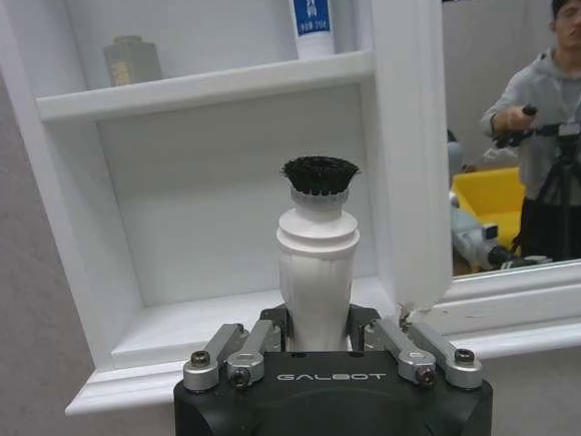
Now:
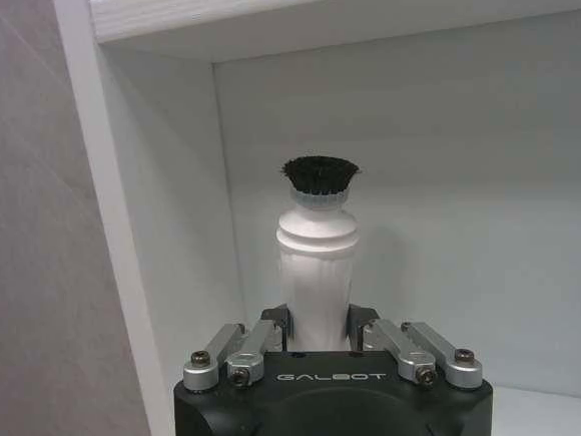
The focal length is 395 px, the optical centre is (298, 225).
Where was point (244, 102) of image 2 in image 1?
[122, 146]
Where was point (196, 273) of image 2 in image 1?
[107, 250]
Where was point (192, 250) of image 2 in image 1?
[103, 236]
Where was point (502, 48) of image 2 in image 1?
[259, 113]
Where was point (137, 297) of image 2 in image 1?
[79, 261]
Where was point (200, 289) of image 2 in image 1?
[110, 259]
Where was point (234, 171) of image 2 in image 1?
[120, 189]
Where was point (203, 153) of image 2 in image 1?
[101, 179]
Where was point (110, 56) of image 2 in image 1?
[52, 130]
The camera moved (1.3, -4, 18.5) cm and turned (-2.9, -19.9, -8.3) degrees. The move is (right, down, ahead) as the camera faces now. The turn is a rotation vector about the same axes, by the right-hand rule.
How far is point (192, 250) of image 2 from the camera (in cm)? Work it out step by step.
Same point in image 1: (103, 236)
Lens distortion: small
With the camera's turn undone = (103, 236) rotated by (2.9, 19.9, 8.3) degrees = (255, 200)
Shift in x = 255 - 192 = 63 px
Pixels from centre = 255 - 298 = -43 px
Depth = (focal length * move right - pixels from centre * move ahead) / shift = (395 * 1.3 - (-43) * 18.5) / 63 = (513.5 - (-795.5)) / 63 = 1309 / 63 = 20.8 cm
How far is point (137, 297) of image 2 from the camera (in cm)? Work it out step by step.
Same point in image 1: (79, 261)
Lens distortion: small
With the camera's turn undone = (79, 261) rotated by (2.9, 19.9, 8.3) degrees = (233, 219)
Shift in x = 233 - 137 = 96 px
Pixels from centre = 233 - 298 = -65 px
Depth = (focal length * move right - pixels from centre * move ahead) / shift = (395 * 1.3 - (-65) * 18.5) / 96 = (513.5 - (-1202.5)) / 96 = 1716 / 96 = 17.9 cm
